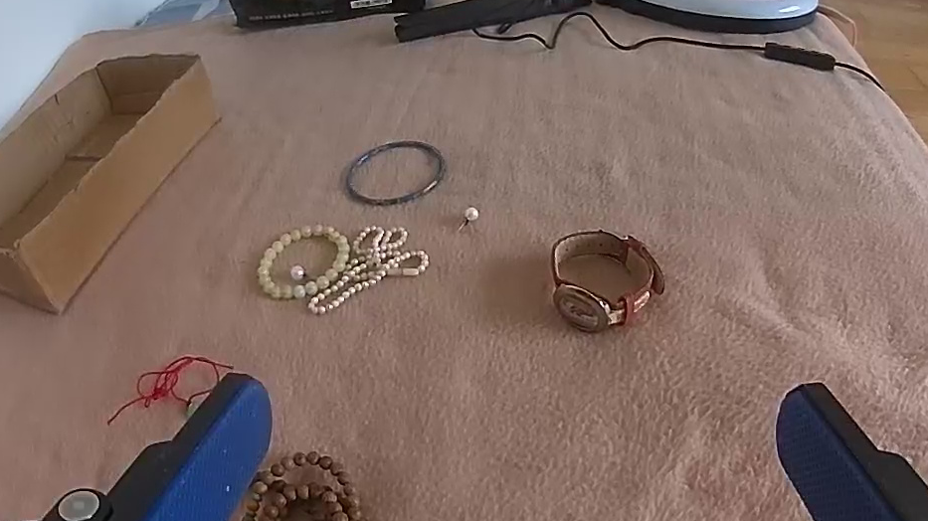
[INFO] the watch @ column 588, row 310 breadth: 59 mm
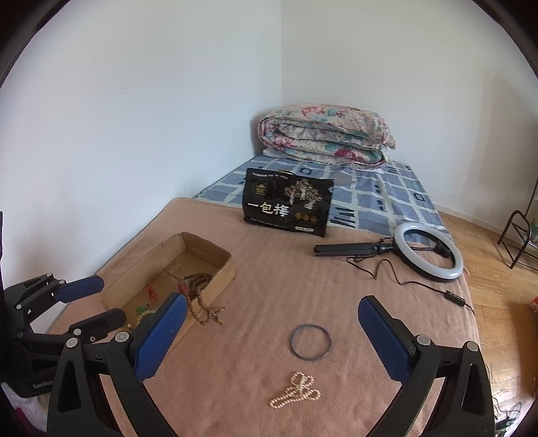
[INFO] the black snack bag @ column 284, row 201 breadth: 148 mm
